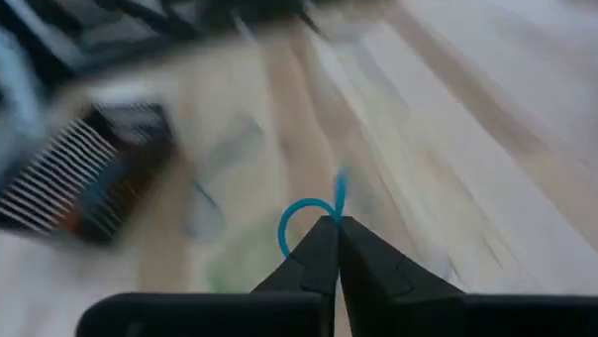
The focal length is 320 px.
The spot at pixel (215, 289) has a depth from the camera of 22.8 cm.
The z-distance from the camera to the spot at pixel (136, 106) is 33.1 cm.
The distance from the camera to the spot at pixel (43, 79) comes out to 49.8 cm.
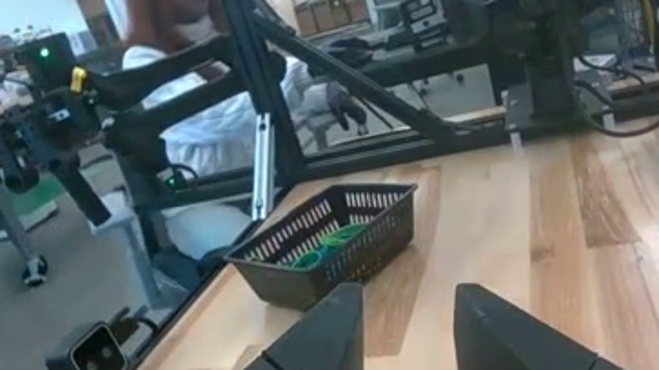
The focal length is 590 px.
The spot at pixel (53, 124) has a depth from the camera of 82.6 cm.
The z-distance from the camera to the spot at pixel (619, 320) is 36.0 cm.
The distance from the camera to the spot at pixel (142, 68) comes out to 89.4 cm.
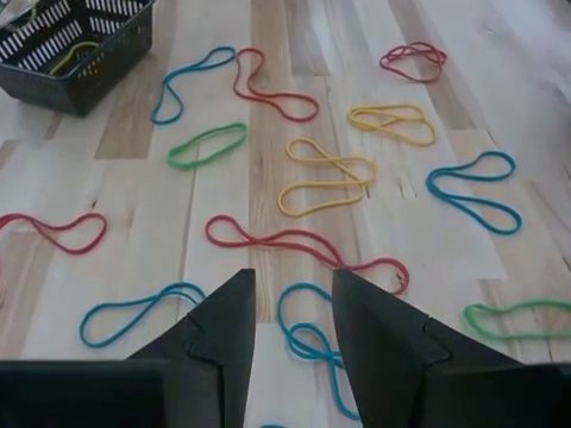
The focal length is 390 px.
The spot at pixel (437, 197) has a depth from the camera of 30.8 cm.
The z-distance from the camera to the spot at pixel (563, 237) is 29.0 cm.
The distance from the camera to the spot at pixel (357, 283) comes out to 9.5 cm.
